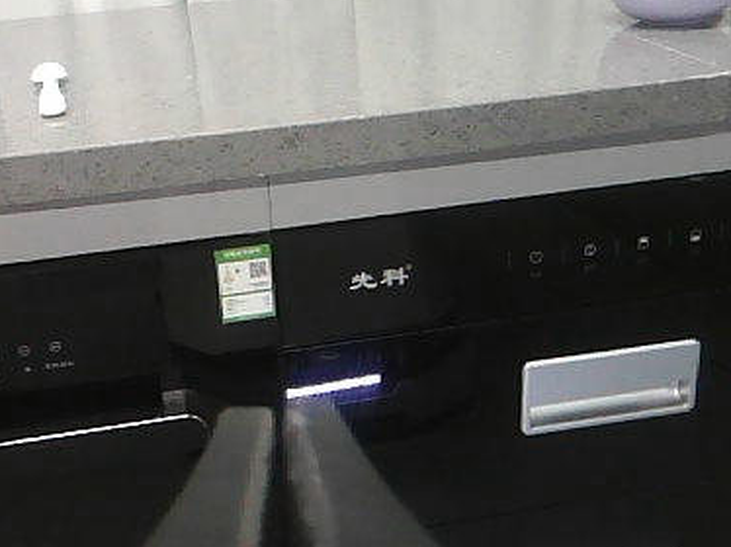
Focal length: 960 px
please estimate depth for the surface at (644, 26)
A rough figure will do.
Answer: Approx. 96 centimeters
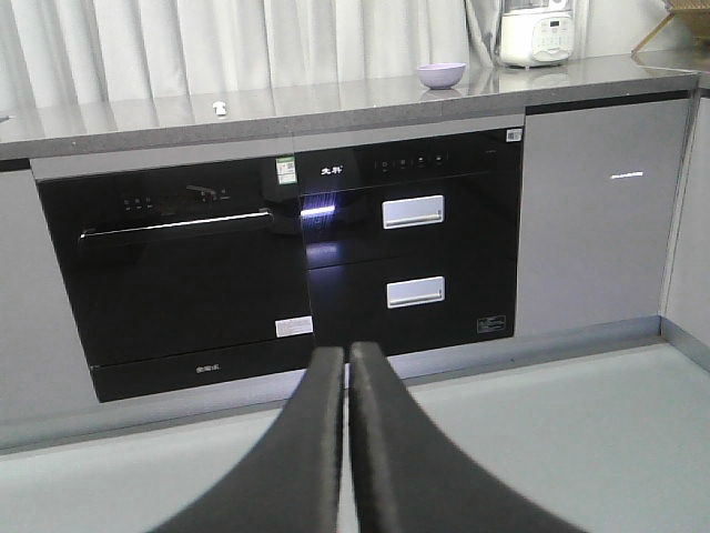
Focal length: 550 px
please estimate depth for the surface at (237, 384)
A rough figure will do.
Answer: Approx. 155 centimeters
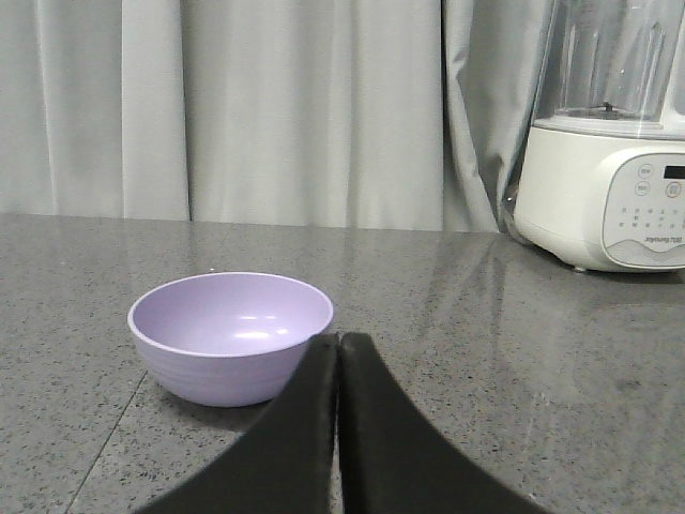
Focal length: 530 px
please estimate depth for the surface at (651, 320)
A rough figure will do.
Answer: Approx. 53 centimeters
